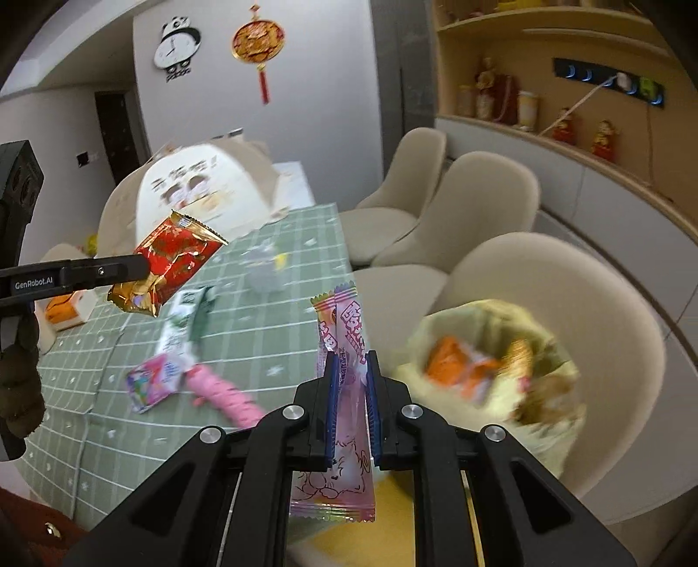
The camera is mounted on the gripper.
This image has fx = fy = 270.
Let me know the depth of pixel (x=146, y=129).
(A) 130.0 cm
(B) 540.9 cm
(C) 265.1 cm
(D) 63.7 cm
(A) 130.0 cm

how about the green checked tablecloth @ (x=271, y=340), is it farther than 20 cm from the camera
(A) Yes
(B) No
(A) Yes

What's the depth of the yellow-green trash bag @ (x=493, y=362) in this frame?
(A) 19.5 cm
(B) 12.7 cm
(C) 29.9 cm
(C) 29.9 cm

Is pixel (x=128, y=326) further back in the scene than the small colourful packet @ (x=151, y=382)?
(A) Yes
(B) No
(A) Yes

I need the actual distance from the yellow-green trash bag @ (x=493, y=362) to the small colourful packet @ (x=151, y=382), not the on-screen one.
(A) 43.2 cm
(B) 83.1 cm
(A) 43.2 cm

